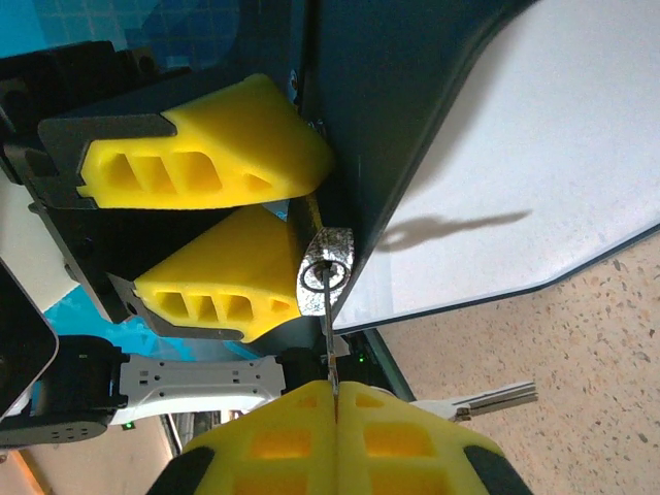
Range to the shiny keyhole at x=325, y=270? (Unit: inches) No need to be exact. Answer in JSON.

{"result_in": 4}

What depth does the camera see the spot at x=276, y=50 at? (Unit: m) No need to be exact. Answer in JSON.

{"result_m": 0.67}

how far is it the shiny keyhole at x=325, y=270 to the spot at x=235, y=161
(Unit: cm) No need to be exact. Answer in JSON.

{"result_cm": 3}

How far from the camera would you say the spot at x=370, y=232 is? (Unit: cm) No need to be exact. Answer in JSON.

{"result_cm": 9}

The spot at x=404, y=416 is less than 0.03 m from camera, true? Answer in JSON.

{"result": false}

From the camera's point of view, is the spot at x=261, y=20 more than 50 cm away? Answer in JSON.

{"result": true}

